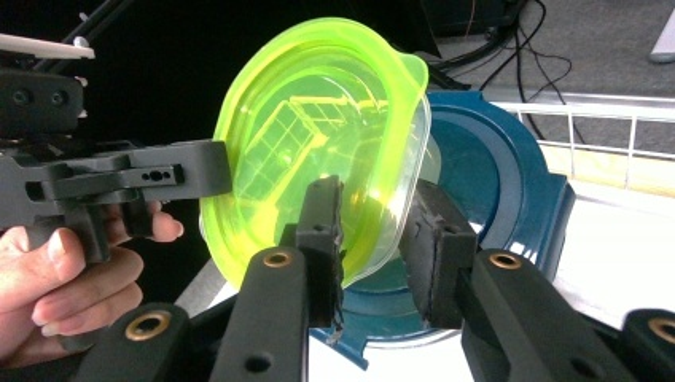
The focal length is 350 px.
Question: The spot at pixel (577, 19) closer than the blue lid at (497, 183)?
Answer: no

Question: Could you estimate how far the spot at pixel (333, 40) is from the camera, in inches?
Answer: Approximately 4.9in.

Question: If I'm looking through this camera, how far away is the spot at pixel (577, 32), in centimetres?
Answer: Around 139.9cm.

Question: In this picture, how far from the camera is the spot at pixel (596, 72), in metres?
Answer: 1.252m, roughly.

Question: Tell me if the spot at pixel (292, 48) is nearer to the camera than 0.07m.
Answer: no

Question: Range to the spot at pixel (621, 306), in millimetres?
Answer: Roughly 310mm from the viewpoint.

